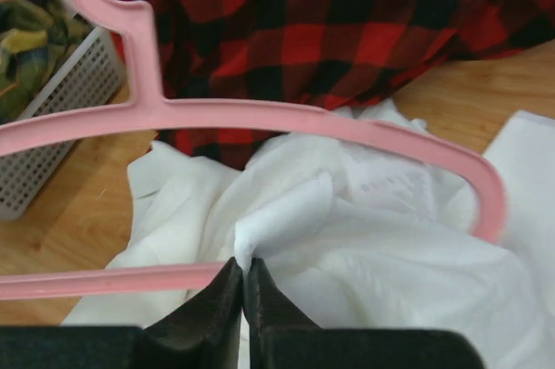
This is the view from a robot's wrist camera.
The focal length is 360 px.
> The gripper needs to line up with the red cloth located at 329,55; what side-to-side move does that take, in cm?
Should be 8 centimeters right.
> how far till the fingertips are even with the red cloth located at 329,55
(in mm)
290 millimeters along the approach axis.
